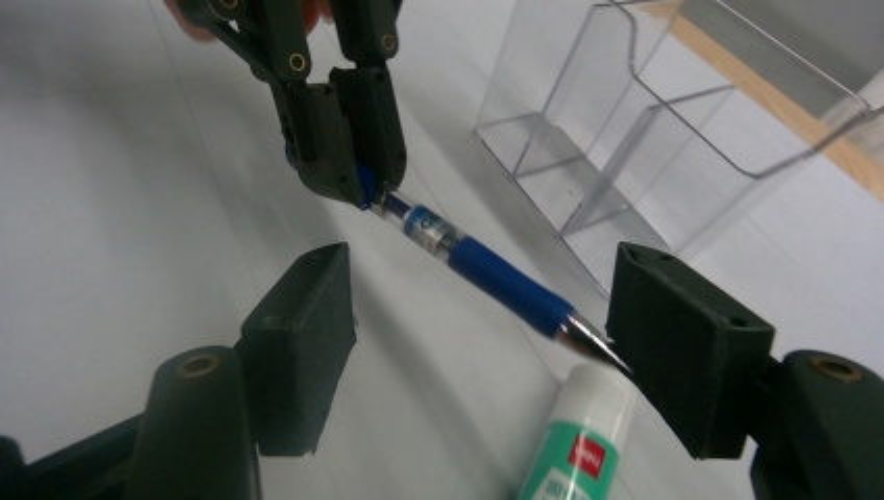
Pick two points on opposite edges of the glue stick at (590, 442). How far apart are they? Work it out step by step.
Actual size ≈ 2.4 cm
Edge pixels: (548, 426), (618, 453)
Size in the image = √((618 - 548)² + (453 - 426)²) = 75 px
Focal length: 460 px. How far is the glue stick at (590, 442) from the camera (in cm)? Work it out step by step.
Distance from the camera = focal length · actual size / size in the image = 460 · 2.4 / 75 = 14.7 cm
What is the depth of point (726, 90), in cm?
18.7
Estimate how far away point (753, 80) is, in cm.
18.3
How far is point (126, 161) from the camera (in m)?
0.20
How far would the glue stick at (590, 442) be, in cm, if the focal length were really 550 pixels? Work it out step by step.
Distance from the camera = focal length · actual size / size in the image = 550 · 2.4 / 75 = 17.6 cm
